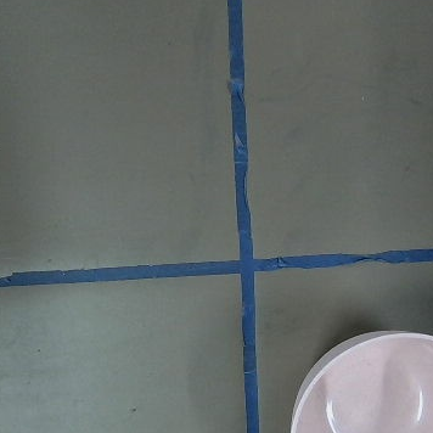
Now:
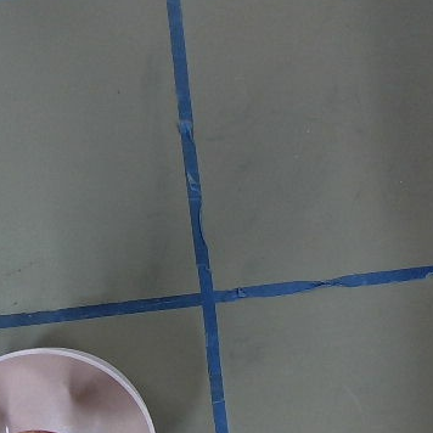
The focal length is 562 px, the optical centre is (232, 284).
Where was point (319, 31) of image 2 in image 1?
out of view
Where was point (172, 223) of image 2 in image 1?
[215, 186]
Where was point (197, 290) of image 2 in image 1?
[237, 257]
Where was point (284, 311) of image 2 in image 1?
[323, 284]
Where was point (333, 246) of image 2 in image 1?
[379, 220]
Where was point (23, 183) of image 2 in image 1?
[64, 134]
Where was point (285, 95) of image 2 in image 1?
[341, 59]
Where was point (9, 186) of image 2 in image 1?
[48, 137]
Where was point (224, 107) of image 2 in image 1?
[277, 68]
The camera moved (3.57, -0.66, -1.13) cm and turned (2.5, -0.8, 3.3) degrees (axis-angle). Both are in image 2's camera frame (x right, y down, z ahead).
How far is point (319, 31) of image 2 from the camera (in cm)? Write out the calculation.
Same point in image 1: out of view, so can't triangulate
Depth by eye ≈ 41.1 cm
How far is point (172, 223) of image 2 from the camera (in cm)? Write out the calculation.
Same point in image 1: (215, 186)
Lens distortion: small
Without the rotation = (215, 186) rotated by (-2.5, 0.8, -3.3) degrees = (218, 212)
Shift in x = 218 - 172 = 46 px
Pixels from centre = 218 - 232 = -14 px
Depth = (focal length · move right - pixels from centre · move ahead) / shift = (562 · 3.57 - (-14) · (-1.13)) / 46 = (2006.34 - 15.82) / 46 = 1990.52 / 46 = 43.3 cm
